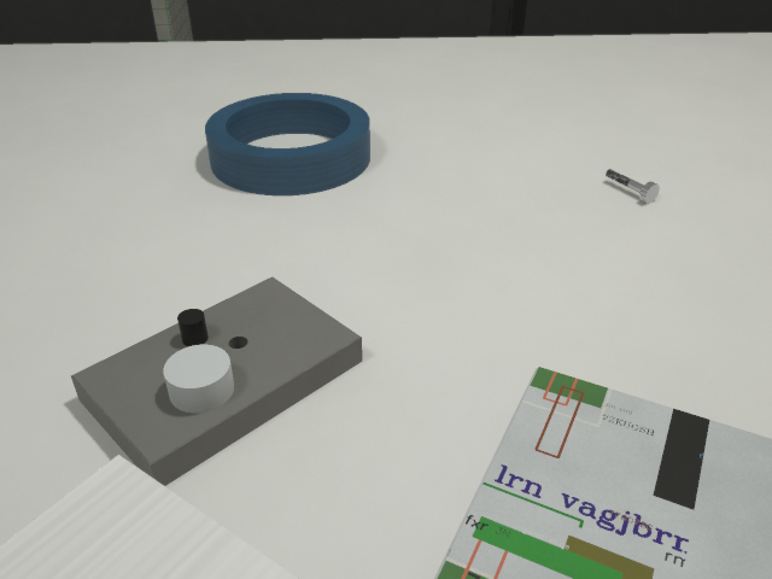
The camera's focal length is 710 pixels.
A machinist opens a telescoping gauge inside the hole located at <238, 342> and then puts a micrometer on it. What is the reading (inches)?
around 0.3 inches
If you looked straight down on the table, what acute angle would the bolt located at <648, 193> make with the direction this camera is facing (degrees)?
around 34°
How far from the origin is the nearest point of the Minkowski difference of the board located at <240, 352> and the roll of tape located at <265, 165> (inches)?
around 3.9 inches
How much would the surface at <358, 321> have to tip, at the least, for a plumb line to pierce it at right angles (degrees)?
around 0°
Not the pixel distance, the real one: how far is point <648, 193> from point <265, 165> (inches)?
around 8.4 inches
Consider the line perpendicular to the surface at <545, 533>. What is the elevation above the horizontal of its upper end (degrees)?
around 90°
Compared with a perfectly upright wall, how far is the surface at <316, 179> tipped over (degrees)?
around 0°
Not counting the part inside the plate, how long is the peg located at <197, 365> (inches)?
around 0.5 inches
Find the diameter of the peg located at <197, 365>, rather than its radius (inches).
around 0.9 inches
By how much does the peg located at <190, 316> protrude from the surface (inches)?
around 0.4 inches
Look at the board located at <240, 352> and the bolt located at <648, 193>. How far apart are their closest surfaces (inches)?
around 8.0 inches
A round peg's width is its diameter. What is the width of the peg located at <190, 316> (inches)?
around 0.4 inches
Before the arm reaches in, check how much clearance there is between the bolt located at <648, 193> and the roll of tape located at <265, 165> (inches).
around 5.6 inches
